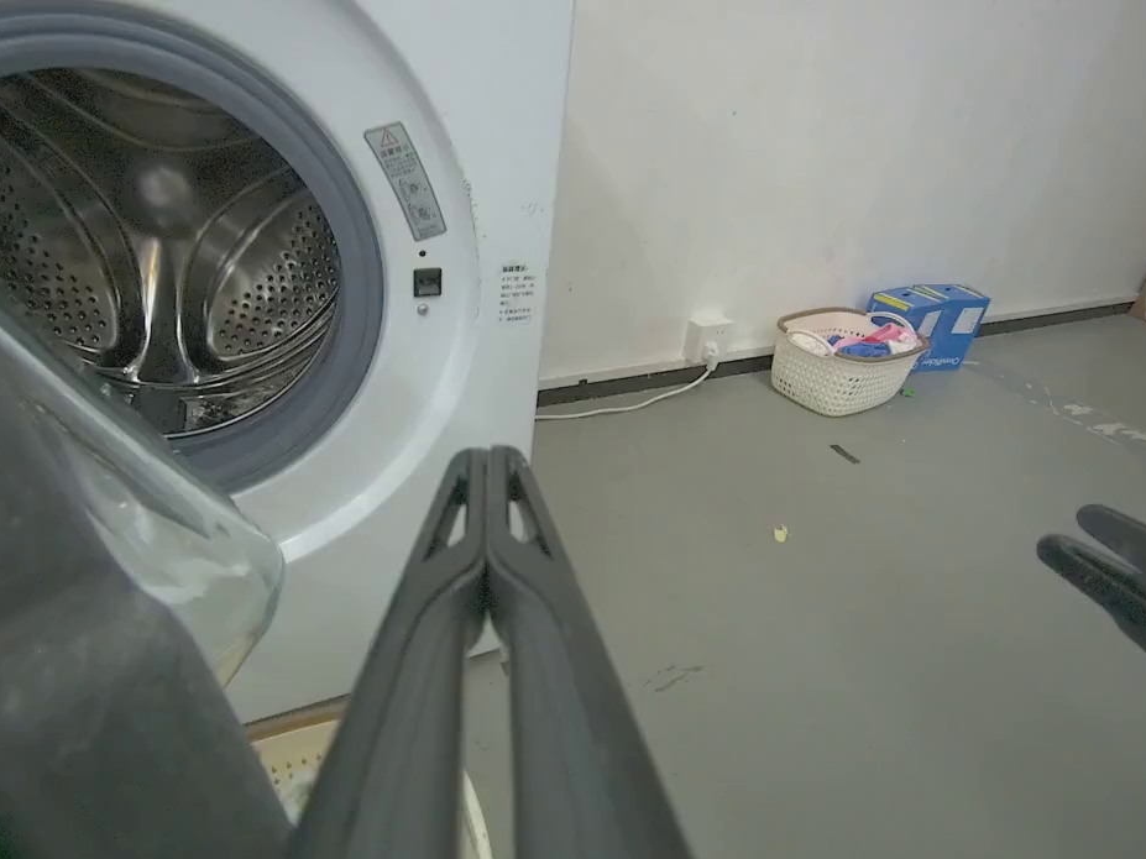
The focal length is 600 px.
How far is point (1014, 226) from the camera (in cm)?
152.6
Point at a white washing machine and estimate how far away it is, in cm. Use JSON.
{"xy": [237, 174], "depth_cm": 69.1}
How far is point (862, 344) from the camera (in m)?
1.26
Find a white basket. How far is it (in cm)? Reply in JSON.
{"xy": [841, 385], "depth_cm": 123.2}
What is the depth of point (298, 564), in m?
0.52
